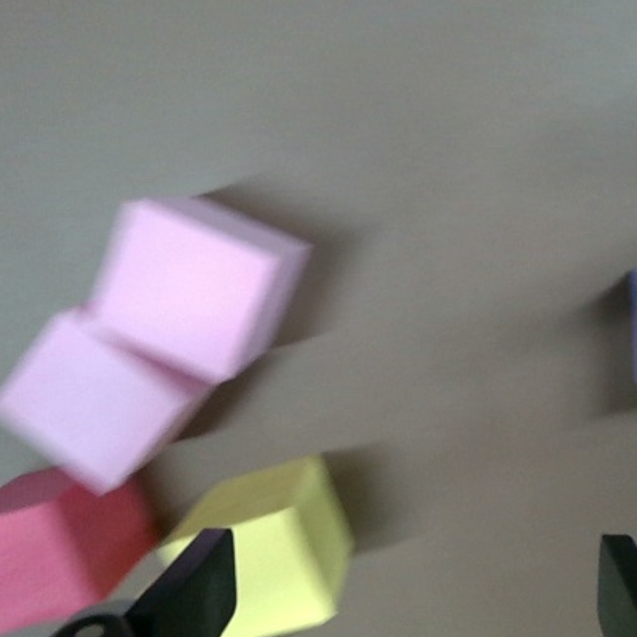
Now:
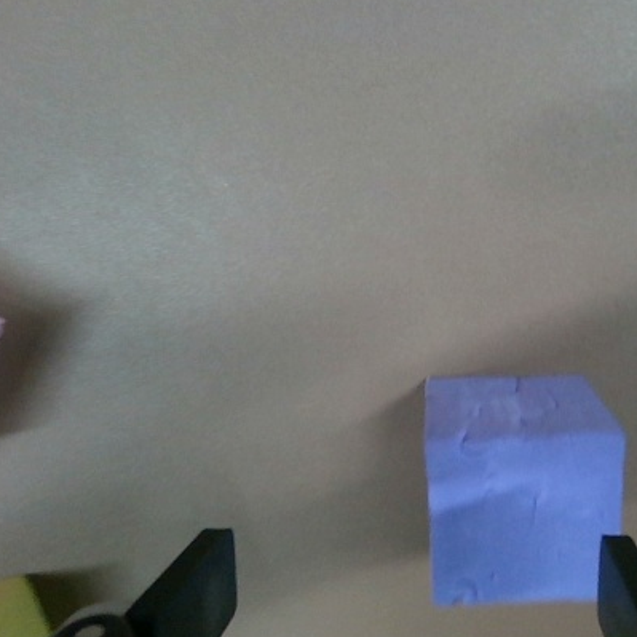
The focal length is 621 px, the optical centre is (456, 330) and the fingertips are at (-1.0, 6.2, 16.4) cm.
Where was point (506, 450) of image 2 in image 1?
out of view
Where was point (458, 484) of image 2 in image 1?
out of view
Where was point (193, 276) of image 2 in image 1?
[448, 203]
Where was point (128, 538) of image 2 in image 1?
[399, 420]
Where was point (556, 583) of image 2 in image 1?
out of view
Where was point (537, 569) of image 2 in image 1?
out of view
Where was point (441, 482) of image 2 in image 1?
out of view
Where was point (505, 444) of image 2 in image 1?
out of view
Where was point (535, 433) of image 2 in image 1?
out of view
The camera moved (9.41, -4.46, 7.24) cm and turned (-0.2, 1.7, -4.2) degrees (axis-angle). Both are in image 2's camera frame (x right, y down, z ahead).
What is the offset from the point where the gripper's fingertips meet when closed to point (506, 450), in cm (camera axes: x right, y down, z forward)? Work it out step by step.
Match in image 1: out of view, so can't triangulate
Depth by eye ≈ 18.9 cm
Right of the camera = (x − centre x) × depth ÷ focal length = (506 − 456) × 18.9 ÷ 621 = 1.5 cm
Down from the camera = (y − centre y) × depth ÷ focal length = (450 − 330) × 18.9 ÷ 621 = 3.7 cm
Offset = (right, down, depth) − fingertips = (1.5, 3.7, 18.9) − (-1.0, 6.2, 16.4) = (2.5, -2.5, 2.5) cm
Would closing now pinch that exact spot? no
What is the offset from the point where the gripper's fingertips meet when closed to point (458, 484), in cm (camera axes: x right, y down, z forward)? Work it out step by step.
Match in image 1: out of view, so can't triangulate
Depth by eye ≈ 19.1 cm
Right of the camera = (x − centre x) × depth ÷ focal length = (458 − 456) × 19.1 ÷ 621 = 0.1 cm
Down from the camera = (y − centre y) × depth ÷ focal length = (484 − 330) × 19.1 ÷ 621 = 4.7 cm
Offset = (right, down, depth) − fingertips = (0.1, 4.7, 19.1) − (-1.0, 6.2, 16.4) = (1.1, -1.5, 2.7) cm
Would closing now pinch that exact spot? no
